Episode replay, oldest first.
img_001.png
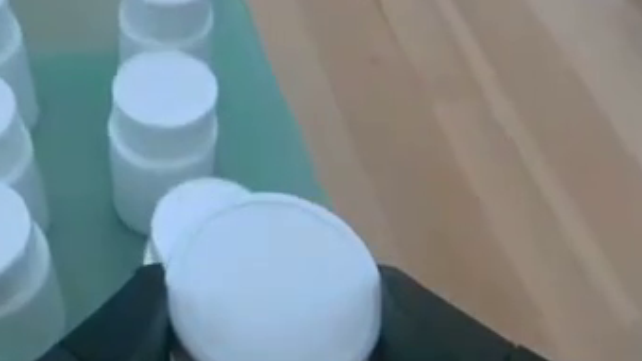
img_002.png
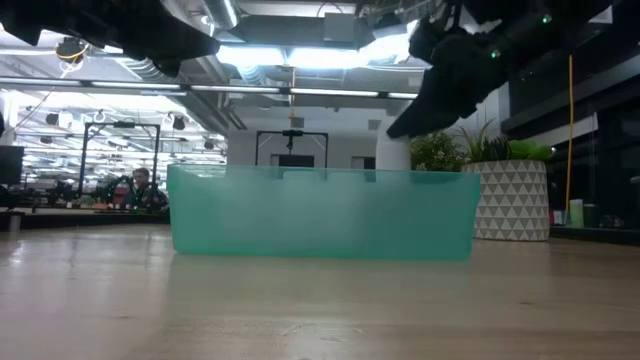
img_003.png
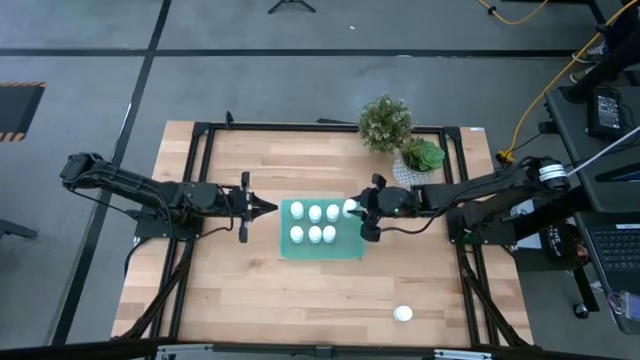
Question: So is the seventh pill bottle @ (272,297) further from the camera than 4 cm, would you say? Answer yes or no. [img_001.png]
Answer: yes

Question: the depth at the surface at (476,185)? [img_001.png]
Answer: approx. 30.3 cm

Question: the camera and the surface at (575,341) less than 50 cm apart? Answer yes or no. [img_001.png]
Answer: yes

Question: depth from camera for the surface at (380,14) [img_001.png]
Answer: approx. 36.0 cm

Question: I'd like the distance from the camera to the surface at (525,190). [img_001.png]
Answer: approx. 30.9 cm

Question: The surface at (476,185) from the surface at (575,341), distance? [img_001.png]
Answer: approx. 7.8 cm

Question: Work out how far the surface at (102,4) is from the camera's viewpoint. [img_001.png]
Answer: approx. 28.3 cm

